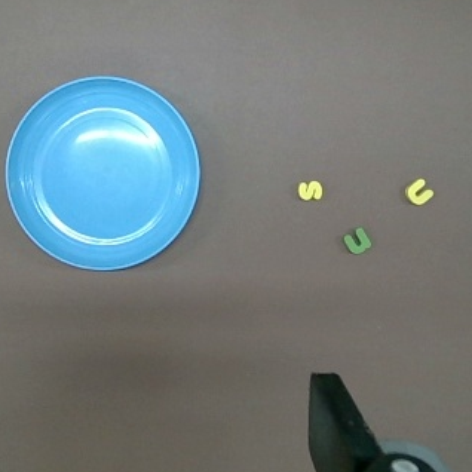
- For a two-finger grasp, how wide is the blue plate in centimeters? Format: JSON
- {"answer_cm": 19.6}
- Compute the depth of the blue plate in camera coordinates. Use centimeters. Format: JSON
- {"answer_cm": 60.3}
